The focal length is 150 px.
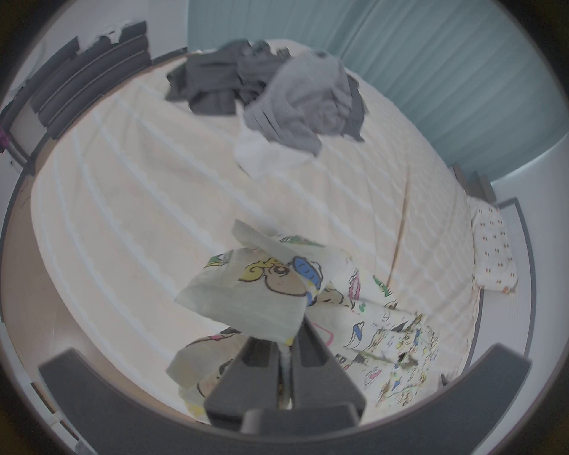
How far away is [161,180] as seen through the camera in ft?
0.623

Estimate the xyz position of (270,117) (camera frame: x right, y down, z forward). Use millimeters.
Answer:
(-21, -165, 200)

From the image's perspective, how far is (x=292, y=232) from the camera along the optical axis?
9.05 inches

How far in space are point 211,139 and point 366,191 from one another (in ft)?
1.062

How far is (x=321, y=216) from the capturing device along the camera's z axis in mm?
253

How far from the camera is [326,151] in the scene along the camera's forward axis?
30.5cm

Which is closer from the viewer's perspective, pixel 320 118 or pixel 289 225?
pixel 289 225

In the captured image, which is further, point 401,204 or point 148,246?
point 401,204

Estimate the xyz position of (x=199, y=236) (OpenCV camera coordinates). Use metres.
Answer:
(-0.113, 0.012, 0.190)

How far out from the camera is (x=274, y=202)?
0.769 feet

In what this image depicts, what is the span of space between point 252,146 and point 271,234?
13.6 cm

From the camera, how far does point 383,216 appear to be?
30.1 centimetres

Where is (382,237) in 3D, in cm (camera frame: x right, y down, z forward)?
(20.2, 1.9, 28.3)

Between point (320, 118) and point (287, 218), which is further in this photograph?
point (320, 118)

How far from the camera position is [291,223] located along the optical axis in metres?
0.233

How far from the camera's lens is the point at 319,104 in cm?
23.4

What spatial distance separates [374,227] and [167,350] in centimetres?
39.7

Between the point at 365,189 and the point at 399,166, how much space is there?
0.231 m

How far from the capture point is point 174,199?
19.0 centimetres

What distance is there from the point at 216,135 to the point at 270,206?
0.543ft

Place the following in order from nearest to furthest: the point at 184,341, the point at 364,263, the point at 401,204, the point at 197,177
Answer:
the point at 184,341
the point at 197,177
the point at 364,263
the point at 401,204

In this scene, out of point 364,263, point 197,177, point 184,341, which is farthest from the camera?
point 364,263

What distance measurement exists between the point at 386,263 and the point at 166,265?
36.9cm
